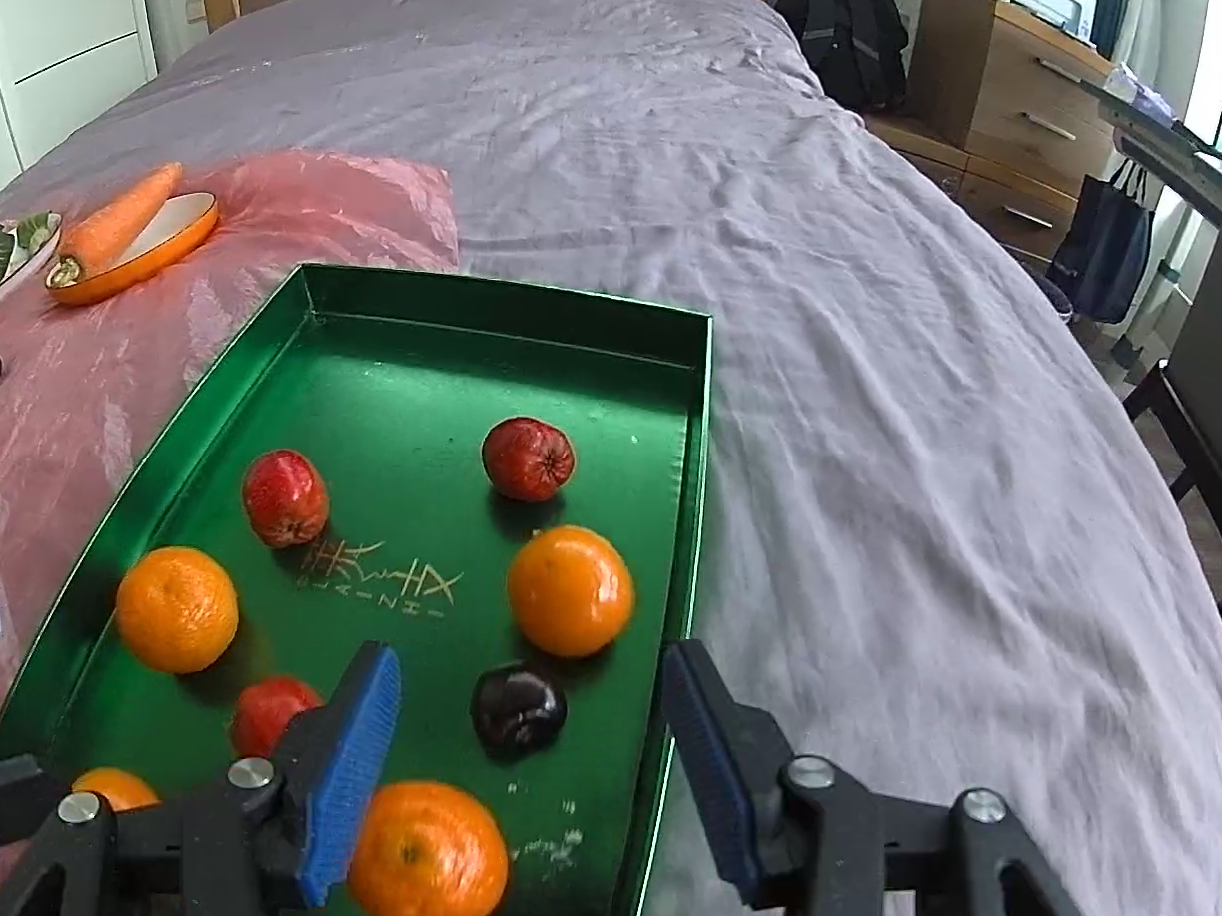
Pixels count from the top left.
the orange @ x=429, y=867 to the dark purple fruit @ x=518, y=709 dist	5.5 centimetres
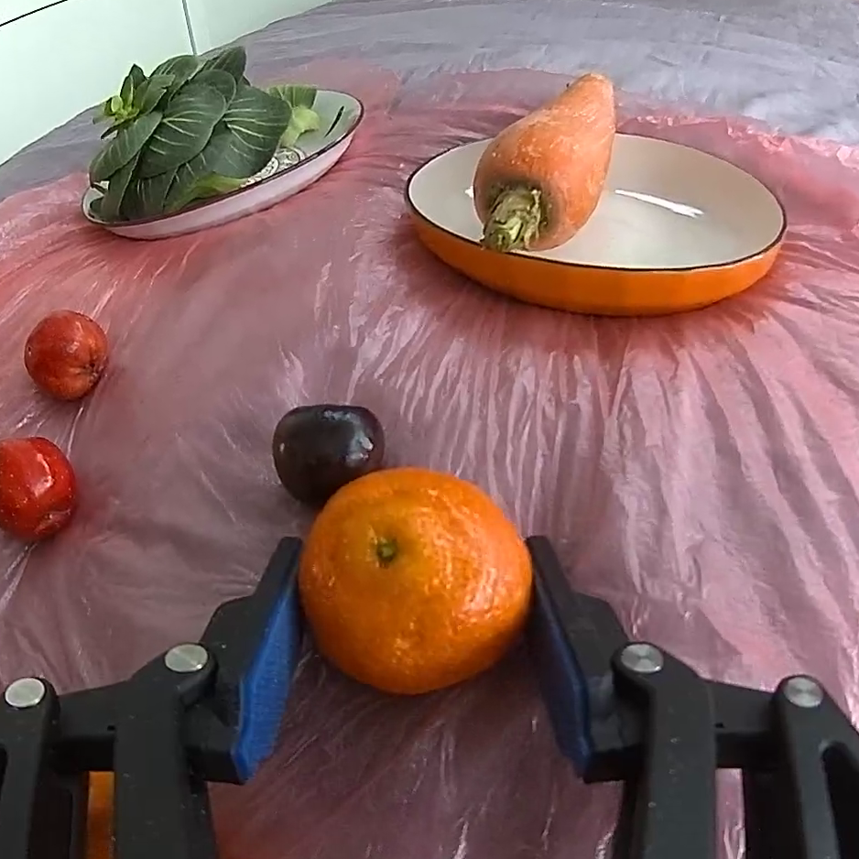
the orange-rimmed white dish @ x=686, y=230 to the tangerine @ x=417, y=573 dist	19.5 centimetres
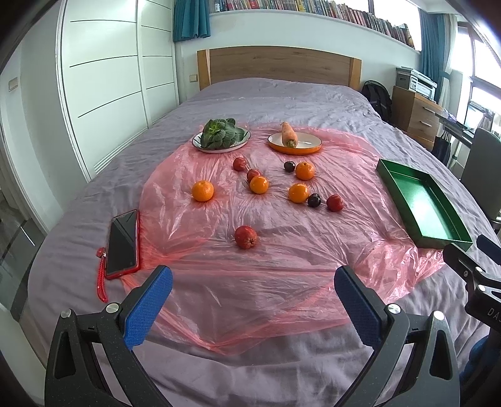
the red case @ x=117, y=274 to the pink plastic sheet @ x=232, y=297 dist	20.0 centimetres
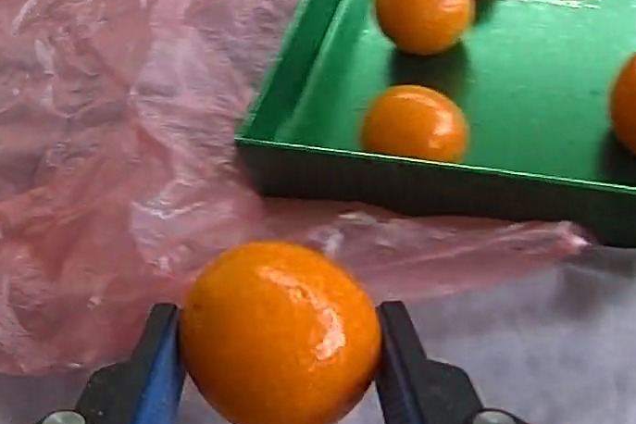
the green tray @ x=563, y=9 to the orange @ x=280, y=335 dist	23.6 centimetres
